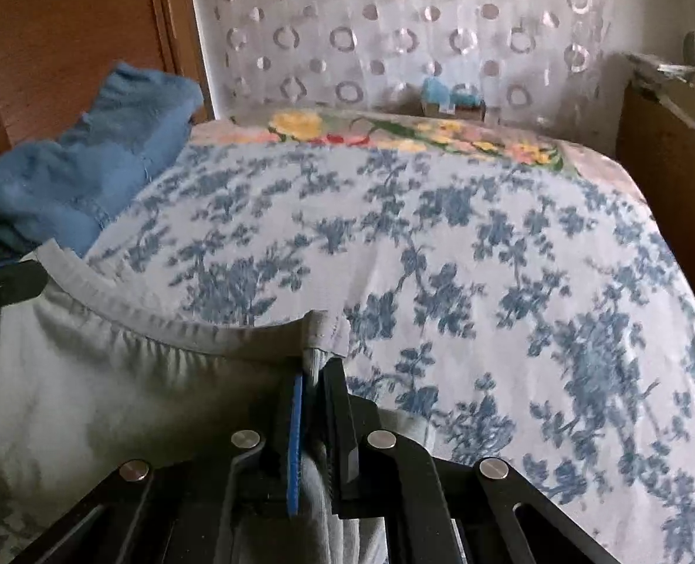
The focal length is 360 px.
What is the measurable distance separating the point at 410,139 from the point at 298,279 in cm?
92.9

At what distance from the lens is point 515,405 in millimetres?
171

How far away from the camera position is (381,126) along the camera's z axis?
111.9 centimetres

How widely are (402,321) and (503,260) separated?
0.104m

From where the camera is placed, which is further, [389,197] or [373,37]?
[373,37]

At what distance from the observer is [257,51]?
169.3 centimetres

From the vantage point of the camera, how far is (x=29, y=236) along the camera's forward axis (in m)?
0.227

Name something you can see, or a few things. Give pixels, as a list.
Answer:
- waistband (174, 325)
- wooden wardrobe (21, 26)

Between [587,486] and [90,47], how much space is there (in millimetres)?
1173

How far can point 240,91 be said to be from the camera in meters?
1.874

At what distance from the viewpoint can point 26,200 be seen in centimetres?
21.8

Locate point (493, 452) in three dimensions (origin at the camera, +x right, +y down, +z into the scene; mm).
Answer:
(71, 80, 152)

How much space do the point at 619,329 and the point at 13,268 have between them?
0.378 metres

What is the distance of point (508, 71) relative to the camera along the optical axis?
1.496 meters

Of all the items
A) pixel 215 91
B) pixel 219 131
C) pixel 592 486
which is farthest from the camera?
pixel 215 91

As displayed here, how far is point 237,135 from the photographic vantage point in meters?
1.005

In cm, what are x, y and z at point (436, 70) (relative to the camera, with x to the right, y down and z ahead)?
(47.5, -106.4, 160.3)

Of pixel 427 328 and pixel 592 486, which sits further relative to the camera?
pixel 427 328
